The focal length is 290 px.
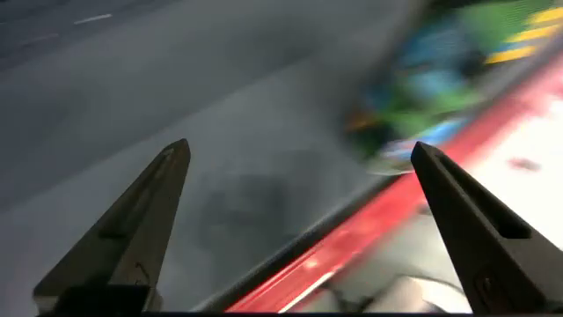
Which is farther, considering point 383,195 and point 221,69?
point 221,69

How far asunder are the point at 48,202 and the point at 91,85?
0.11 m

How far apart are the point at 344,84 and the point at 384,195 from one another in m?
0.11

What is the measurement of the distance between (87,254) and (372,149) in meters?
0.18

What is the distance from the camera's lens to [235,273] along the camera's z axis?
0.18m

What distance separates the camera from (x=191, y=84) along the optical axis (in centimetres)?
26.3

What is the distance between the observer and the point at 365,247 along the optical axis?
0.744 ft

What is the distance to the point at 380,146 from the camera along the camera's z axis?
0.20m

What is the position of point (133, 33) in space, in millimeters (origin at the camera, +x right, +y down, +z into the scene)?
(-156, -136, 298)

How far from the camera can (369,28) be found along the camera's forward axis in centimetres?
29.6

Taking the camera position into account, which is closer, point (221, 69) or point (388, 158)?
point (388, 158)

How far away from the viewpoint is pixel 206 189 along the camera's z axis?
0.697 ft

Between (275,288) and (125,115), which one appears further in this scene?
(125,115)

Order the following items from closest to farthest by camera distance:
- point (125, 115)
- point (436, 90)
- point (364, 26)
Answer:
point (436, 90)
point (125, 115)
point (364, 26)

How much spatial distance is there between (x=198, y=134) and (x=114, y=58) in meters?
0.13

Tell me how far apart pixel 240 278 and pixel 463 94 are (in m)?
0.17

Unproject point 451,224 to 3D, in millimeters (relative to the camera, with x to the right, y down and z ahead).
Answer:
(57, 20, 97)

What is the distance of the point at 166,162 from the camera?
0.344 feet

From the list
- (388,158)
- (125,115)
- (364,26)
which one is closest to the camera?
(388,158)

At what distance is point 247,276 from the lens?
0.18 metres

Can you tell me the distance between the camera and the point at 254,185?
0.21 m

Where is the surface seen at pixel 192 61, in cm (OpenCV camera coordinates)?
(-8.7, -9.9, 27.7)

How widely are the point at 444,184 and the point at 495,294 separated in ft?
0.12
